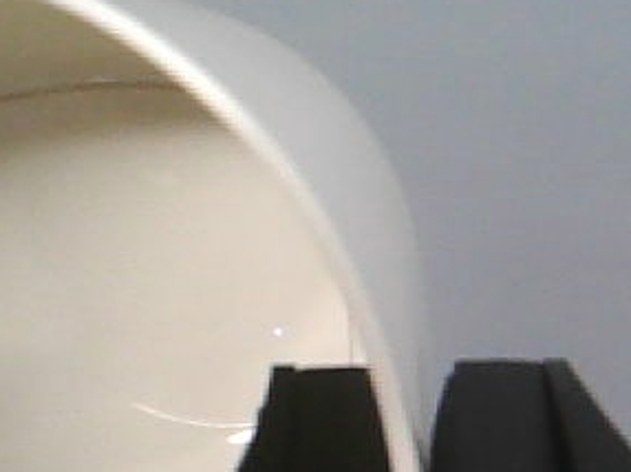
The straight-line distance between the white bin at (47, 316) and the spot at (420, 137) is 47.3 inches.
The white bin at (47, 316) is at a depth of 6.7 inches.
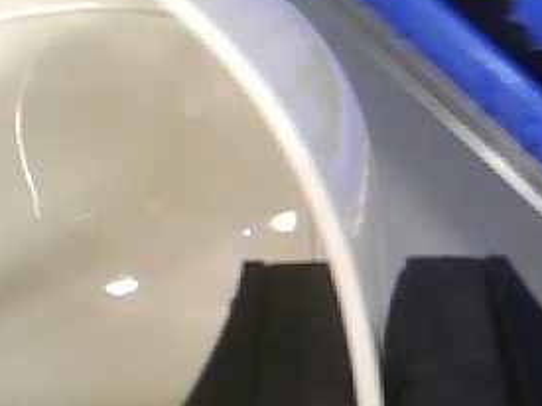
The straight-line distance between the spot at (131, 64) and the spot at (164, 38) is 0.3 inches.
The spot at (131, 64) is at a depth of 7.2 inches.
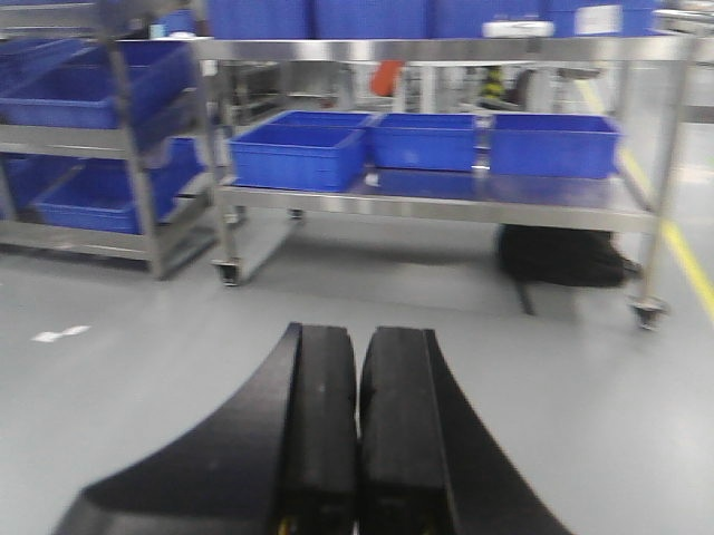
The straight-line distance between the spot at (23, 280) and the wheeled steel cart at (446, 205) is 63.8 inches.
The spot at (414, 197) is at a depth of 73.6 inches.
